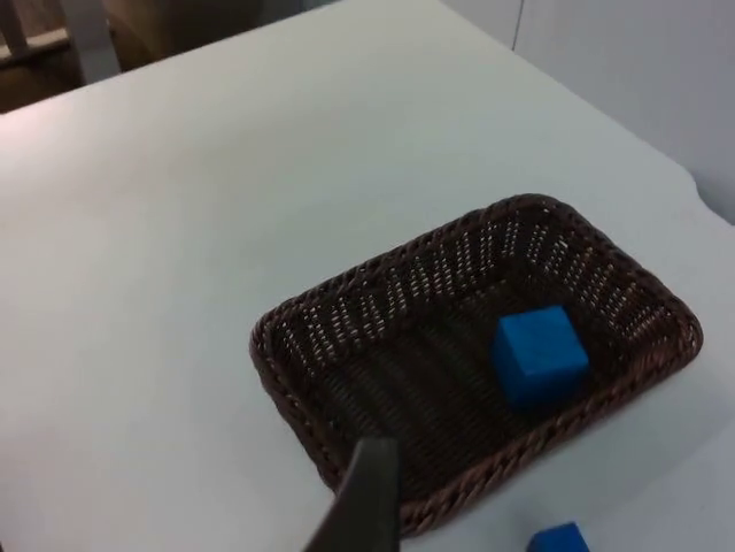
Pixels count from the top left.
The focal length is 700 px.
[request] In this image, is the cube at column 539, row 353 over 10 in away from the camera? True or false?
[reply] true
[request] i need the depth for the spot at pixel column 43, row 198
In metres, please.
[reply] 0.672
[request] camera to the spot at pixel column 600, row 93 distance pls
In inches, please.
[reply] 30.1
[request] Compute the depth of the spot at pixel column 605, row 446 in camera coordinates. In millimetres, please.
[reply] 521
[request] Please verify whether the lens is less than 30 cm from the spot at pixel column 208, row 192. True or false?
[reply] false
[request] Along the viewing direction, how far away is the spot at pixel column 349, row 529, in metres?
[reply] 0.085
